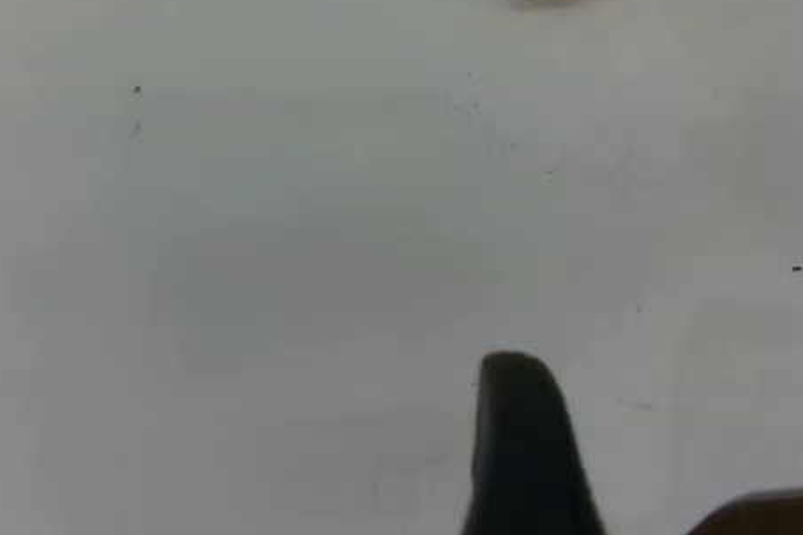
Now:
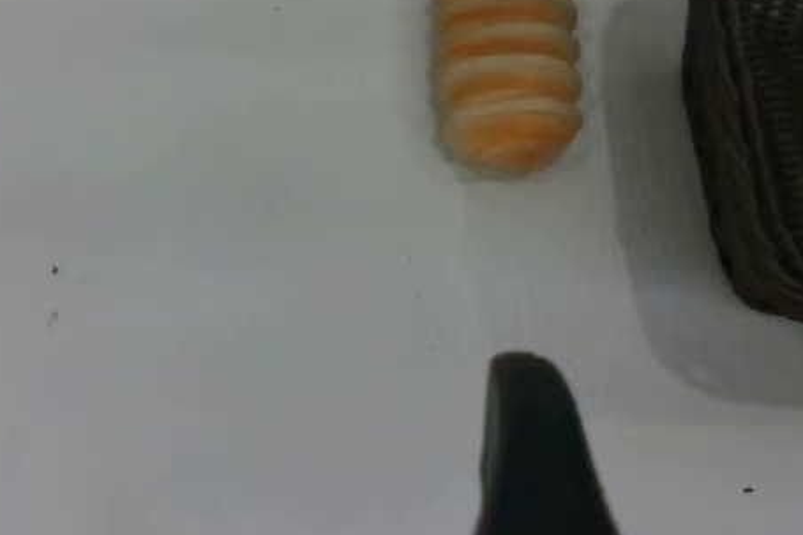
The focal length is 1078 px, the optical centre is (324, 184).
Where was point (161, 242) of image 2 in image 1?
[235, 66]
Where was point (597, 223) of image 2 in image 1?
[648, 41]
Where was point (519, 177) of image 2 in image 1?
[572, 3]
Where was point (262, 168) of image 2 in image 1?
[327, 1]
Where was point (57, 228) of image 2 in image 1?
[138, 55]
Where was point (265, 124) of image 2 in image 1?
out of view
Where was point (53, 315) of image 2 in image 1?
[137, 127]
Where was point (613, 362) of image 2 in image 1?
[665, 161]
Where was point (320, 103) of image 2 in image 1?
out of view
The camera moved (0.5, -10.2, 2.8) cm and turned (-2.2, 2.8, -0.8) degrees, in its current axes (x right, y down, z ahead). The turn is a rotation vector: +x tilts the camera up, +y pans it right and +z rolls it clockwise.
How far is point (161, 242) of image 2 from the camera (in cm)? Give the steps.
Match in image 1: (235, 66)
Lens distortion: small
Without the rotation = (235, 66) rotated by (2.2, -2.8, 0.8) degrees = (183, 22)
Shift in y = 22 − 242 = -220 px
Pixels from centre = 22 − 184 = -162 px
Depth = (focal length × move down − pixels from centre × move ahead) ÷ shift = (1078 × (-10.2) − (-162) × 2.8) ÷ (-220) = (-10995.6 − (-453.6)) ÷ (-220) = -10542 ÷ (-220) = 47.9 cm
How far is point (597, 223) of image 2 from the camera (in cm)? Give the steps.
Match in image 1: (648, 41)
Lens distortion: small
Without the rotation = (648, 41) rotated by (2.2, -2.8, 0.8) degrees = (595, 5)
Shift in y = 5 − 223 = -218 px
Pixels from centre = 5 − 184 = -179 px
Depth = (focal length × move down − pixels from centre × move ahead) ÷ shift = (1078 × (-10.2) − (-179) × 2.8) ÷ (-218) = (-10995.6 − (-501.2)) ÷ (-218) = -10494.4 ÷ (-218) = 48.1 cm
